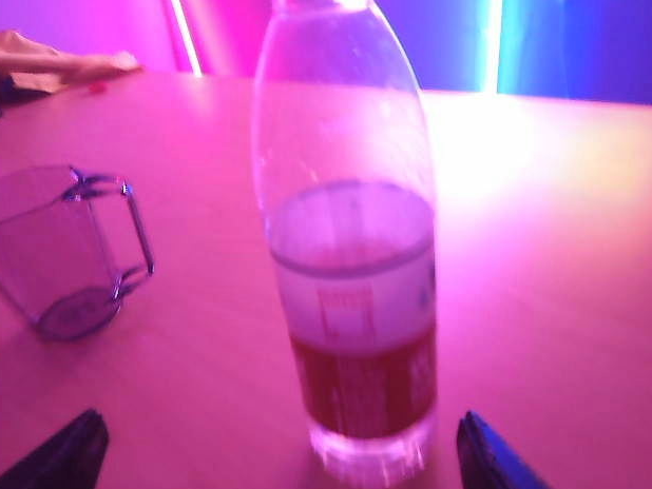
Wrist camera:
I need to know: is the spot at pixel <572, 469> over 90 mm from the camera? yes
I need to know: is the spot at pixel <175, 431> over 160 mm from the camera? yes
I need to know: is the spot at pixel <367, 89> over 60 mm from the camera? yes
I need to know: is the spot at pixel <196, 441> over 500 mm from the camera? no
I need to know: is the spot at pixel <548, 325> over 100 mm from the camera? yes
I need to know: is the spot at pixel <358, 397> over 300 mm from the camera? no
